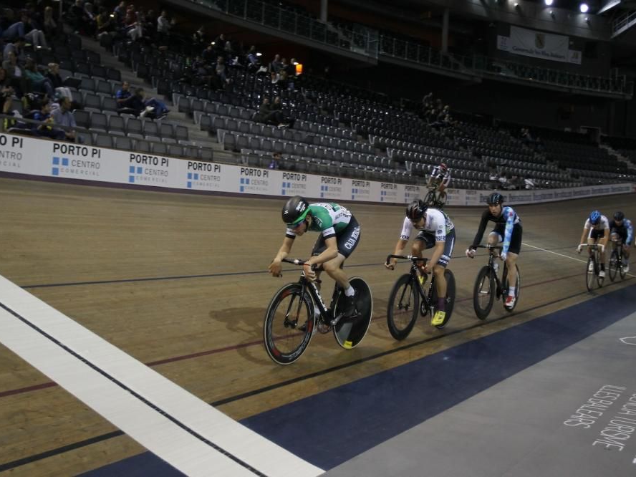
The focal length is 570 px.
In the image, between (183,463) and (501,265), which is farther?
(501,265)

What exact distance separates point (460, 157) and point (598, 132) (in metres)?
17.6

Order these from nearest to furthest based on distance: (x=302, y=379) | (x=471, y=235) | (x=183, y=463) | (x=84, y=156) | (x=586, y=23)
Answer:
(x=183, y=463), (x=302, y=379), (x=84, y=156), (x=471, y=235), (x=586, y=23)

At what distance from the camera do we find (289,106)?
56.0 ft

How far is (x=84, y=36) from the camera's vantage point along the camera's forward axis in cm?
1340

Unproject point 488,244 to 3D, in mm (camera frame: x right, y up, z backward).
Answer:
(1808, -64, -6097)

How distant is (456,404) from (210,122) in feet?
35.7

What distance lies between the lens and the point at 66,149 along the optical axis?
877 cm

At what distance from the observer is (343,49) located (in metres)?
22.3

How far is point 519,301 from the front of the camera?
712cm

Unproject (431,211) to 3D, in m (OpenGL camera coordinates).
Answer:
(0.97, 0.23, -4.92)

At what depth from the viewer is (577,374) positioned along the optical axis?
4.00m

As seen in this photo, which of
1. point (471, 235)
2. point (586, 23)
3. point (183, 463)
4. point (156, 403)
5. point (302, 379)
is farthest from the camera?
point (586, 23)

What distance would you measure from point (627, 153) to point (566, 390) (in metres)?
35.0

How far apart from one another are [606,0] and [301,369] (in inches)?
1431

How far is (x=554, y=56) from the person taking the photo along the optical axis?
108ft

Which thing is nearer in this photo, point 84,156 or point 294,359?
point 294,359

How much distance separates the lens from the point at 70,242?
18.4 ft

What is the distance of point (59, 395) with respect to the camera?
277cm

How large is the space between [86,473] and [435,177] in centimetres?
767

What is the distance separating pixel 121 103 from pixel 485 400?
9321 millimetres

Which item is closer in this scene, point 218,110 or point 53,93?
point 53,93

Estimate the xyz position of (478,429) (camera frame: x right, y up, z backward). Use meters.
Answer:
(0.82, -0.97, -2.92)
